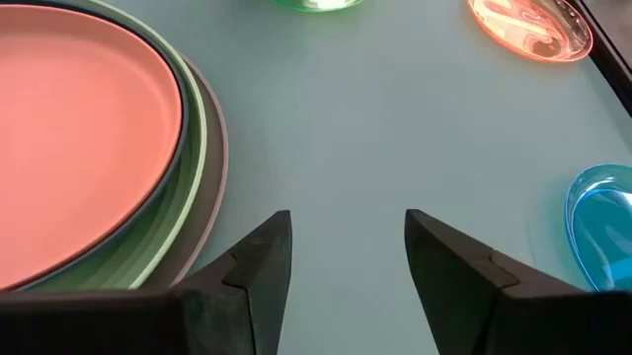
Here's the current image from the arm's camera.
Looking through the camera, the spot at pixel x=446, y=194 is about 9.7 inches away.
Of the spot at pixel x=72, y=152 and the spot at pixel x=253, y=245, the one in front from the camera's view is the spot at pixel x=253, y=245.
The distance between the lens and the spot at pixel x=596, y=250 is 9.7 inches.
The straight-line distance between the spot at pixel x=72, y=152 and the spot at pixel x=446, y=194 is 9.8 inches.
